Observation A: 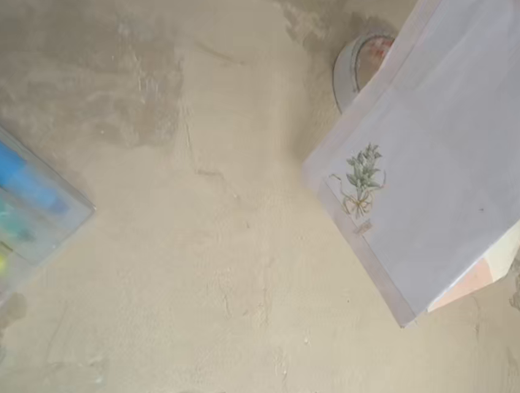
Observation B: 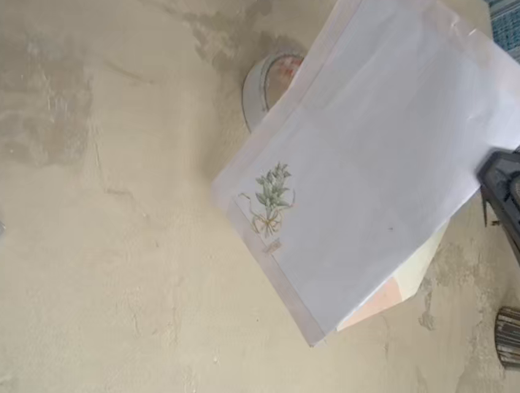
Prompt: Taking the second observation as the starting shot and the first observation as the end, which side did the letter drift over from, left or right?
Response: left

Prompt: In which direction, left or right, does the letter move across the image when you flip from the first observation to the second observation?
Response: left

